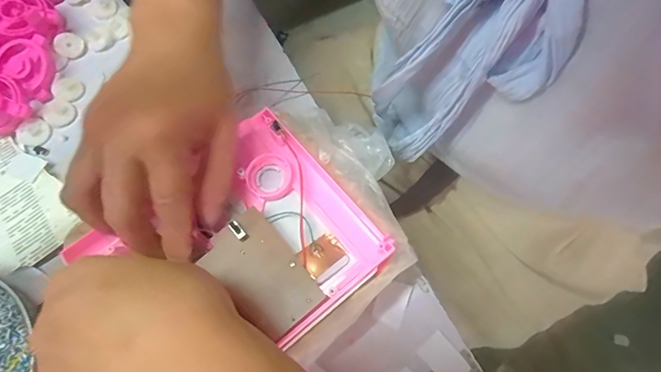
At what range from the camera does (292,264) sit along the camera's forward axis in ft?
0.856

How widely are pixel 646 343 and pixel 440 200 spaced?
834mm

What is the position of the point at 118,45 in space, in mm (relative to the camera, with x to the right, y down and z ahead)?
(-189, -125, 374)

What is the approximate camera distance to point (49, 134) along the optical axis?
0.340 m

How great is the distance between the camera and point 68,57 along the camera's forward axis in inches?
14.42

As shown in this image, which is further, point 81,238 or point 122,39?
point 122,39

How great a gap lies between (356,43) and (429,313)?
0.302 meters

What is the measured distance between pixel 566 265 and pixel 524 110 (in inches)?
7.33

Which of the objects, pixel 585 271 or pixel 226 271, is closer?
pixel 226 271

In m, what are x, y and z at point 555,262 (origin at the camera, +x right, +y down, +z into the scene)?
(0.182, 0.062, 0.355)

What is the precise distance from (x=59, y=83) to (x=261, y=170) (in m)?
0.202

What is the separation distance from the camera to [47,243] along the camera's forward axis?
300 millimetres

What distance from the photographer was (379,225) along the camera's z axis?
0.273m

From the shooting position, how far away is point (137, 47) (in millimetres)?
246

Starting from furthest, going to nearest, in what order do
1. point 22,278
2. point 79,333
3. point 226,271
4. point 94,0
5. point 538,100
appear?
point 94,0 → point 22,278 → point 226,271 → point 538,100 → point 79,333

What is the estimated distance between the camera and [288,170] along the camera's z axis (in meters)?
0.291

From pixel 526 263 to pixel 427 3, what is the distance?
0.743 feet

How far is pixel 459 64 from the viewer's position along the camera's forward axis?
0.256 metres

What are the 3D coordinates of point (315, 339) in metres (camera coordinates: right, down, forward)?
(-0.009, 0.088, 0.249)

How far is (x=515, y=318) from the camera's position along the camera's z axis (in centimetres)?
39.1

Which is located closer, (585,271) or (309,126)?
(309,126)

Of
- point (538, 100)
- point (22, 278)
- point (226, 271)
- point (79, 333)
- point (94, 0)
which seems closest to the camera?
point (79, 333)

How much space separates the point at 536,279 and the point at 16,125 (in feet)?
1.448
